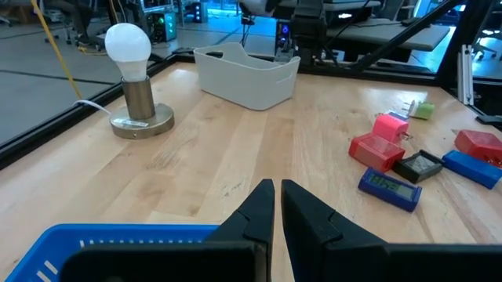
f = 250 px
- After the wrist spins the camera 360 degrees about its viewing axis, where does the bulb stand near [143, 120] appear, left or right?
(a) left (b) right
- a
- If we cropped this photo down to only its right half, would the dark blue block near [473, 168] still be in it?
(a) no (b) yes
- b
